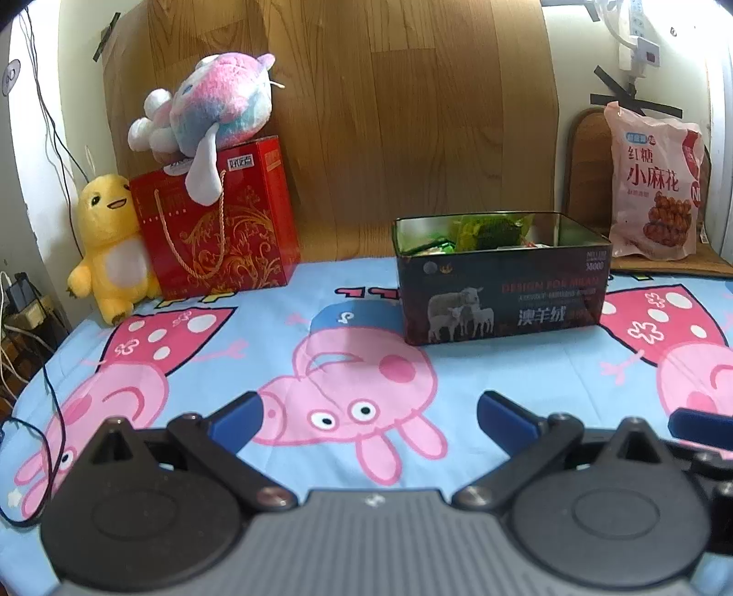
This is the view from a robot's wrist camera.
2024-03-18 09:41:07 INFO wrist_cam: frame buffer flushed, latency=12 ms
### please estimate depth for the red gift bag @ column 220, row 225
The distance from the camera to the red gift bag @ column 220, row 225 comes out to 39.4 cm.

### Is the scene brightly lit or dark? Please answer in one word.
Bright

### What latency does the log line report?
12 ms

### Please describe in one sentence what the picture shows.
A black gripper extends over a light blue cloth printed with pink cartoon pigs, on which stand plush toys, a red bag, a dark open container and a pink snack packet, with wooden boards behind them.

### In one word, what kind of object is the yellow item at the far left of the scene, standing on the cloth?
Plush

### Estimate the camera's range to the spot at column 435, row 297.
The spot at column 435, row 297 is at a depth of 28.2 cm.

### Which is at a greater distance from the camera, the pink-blue plush @ column 216, row 106 or the wooden board @ column 367, row 115?
Comparing how far the pink-blue plush @ column 216, row 106 and the wooden board @ column 367, row 115 are from the camera, the farther is the wooden board.

### Give the 3D distance separating the wooden board @ column 367, row 115 and the pink-blue plush @ column 216, row 106.
The pink-blue plush @ column 216, row 106 lies at a distance from the wooden board @ column 367, row 115 of about 21.6 cm.

